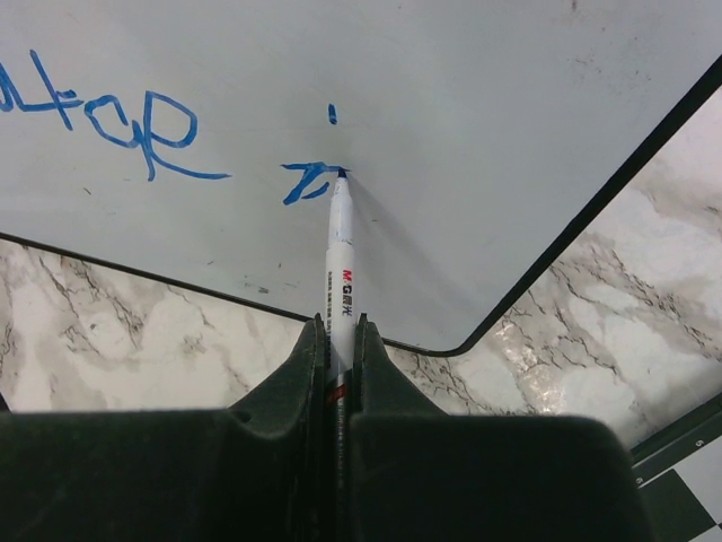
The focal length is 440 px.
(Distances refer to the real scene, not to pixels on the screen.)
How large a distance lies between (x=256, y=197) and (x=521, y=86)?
0.107 metres

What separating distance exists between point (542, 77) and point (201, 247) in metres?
0.164

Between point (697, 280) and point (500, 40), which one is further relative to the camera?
point (697, 280)

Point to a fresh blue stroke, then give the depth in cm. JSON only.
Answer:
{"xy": [306, 181], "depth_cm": 17.0}

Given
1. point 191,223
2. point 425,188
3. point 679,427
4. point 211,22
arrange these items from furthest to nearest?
point 679,427
point 191,223
point 425,188
point 211,22

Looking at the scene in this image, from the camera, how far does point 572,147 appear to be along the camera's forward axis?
13.8 centimetres

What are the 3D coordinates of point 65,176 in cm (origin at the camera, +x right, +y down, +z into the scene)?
(-13.1, -4.3, 19.3)

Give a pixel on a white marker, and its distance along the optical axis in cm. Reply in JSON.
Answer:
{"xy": [339, 243], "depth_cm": 14.0}

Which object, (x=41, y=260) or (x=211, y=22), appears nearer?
(x=211, y=22)

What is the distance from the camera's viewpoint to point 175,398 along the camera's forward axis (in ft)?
0.931

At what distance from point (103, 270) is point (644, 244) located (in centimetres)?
32.9

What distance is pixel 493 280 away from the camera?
19.5 cm

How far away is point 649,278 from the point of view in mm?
243

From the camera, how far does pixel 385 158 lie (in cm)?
15.5

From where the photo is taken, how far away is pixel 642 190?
0.795 ft

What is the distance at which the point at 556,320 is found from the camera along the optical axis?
251 mm

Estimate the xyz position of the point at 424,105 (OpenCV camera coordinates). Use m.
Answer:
(0.019, -0.052, 0.137)

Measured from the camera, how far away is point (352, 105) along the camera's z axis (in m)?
0.142

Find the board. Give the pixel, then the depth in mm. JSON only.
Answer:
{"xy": [473, 124], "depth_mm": 139}

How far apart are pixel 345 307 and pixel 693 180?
0.223m
